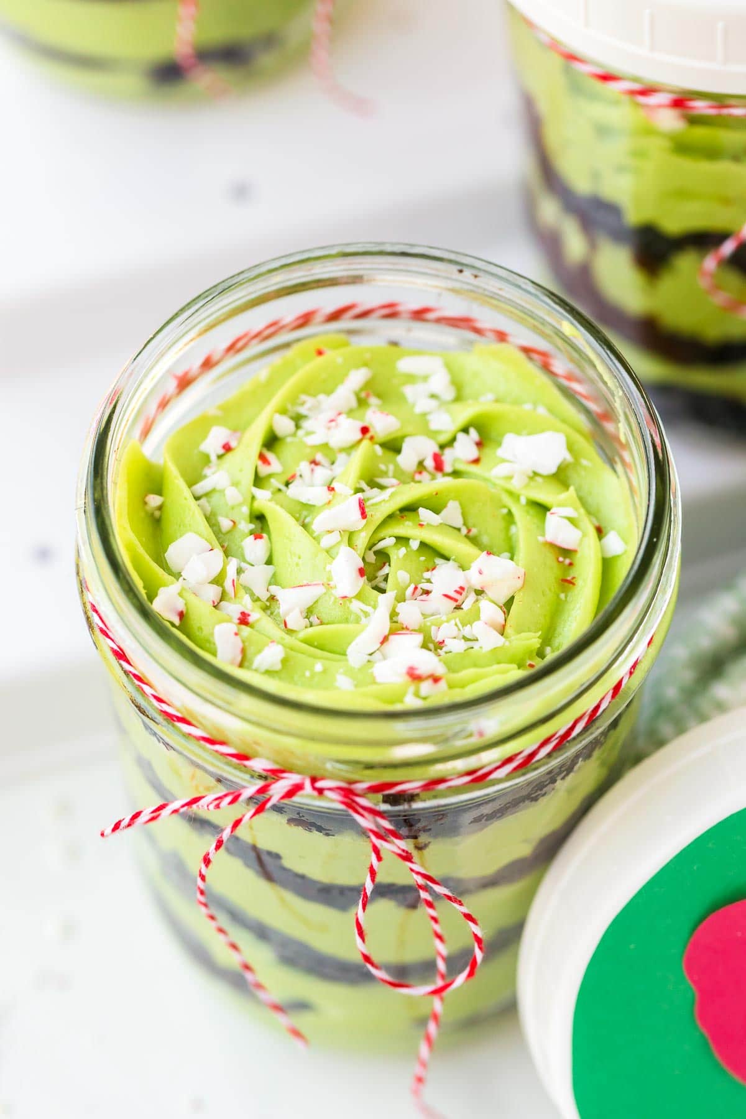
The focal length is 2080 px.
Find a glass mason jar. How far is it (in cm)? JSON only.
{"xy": [317, 838], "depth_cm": 27.6}
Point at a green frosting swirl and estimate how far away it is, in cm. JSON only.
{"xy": [379, 523], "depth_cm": 29.0}
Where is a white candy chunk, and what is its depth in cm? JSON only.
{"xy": [536, 451], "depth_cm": 29.8}
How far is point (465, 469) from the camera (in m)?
0.300
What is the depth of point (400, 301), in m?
0.318
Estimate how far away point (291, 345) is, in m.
0.322
